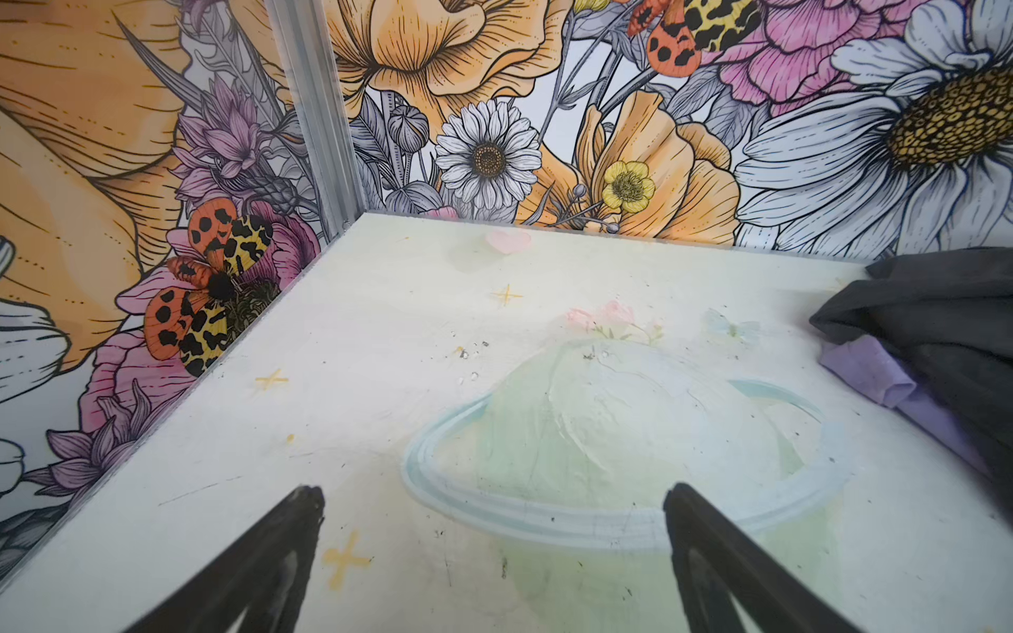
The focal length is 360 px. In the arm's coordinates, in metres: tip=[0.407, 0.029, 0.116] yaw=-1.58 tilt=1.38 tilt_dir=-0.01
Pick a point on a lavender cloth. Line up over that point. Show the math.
Lavender cloth: pixel (860, 361)
Where the gripper would land: (488, 627)
Error right in the picture ≈ 0.258 m
Error up in the picture ≈ 0.126 m
Picture right, in the arm's axes = (cos(yaw), sin(yaw)) = (cos(-1.58), sin(-1.58)) = (-0.009, -1.000)
Picture up, in the arm's axes = (-sin(yaw), cos(yaw)) = (1.000, -0.009)
Move = error right × picture right + error up × picture up = 0.258 × (-0.009, -1.000) + 0.126 × (1.000, -0.009) = (0.124, -0.259) m
New position = tip + move = (0.407, 0.029) + (0.124, -0.259) = (0.531, -0.230) m
Distance to move = √(0.124² + (-0.259)²) = 0.287 m
Already lined up (within 0.02 m)? 0.287 ≥ 0.02, so no
